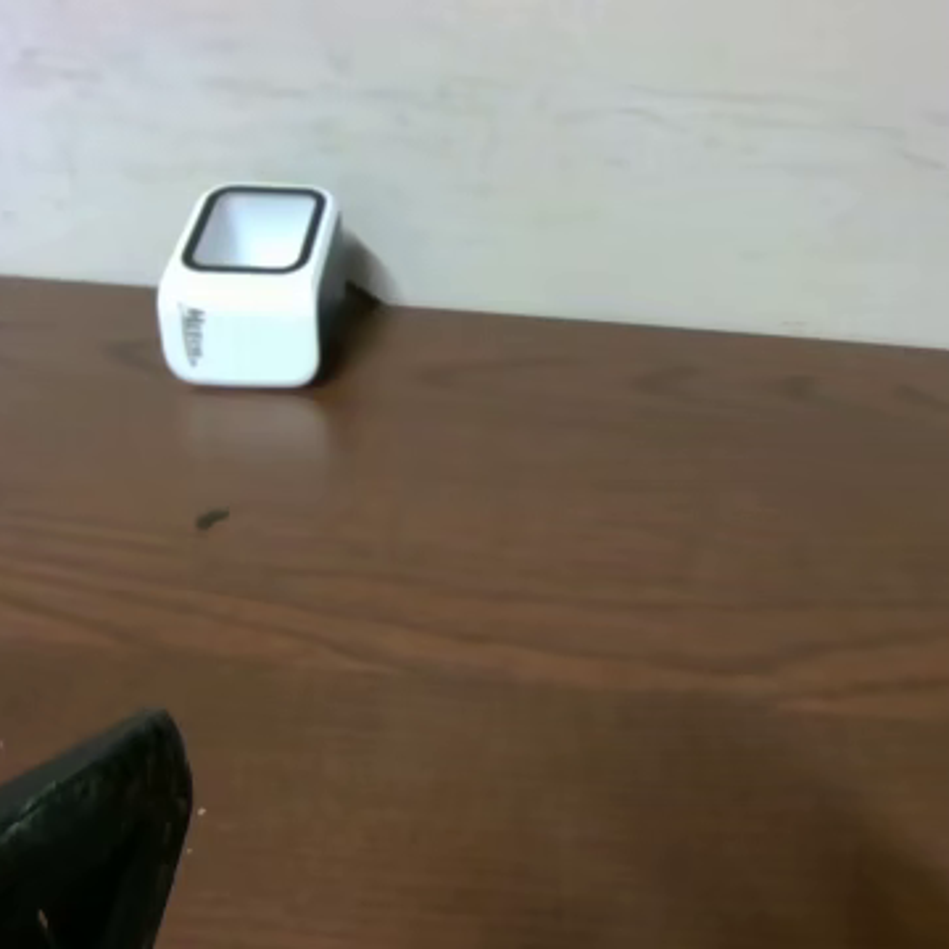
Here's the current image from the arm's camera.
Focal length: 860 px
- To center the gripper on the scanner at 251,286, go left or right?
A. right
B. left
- B.
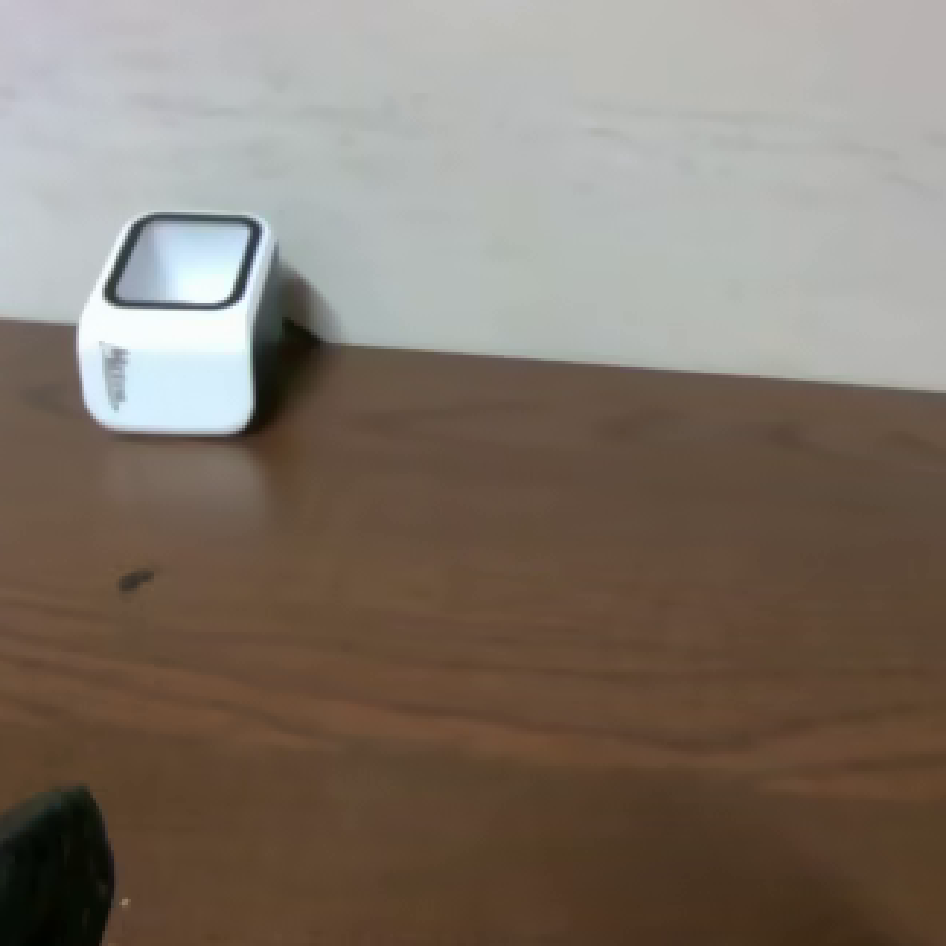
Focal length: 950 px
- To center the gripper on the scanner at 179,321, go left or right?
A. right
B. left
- B.
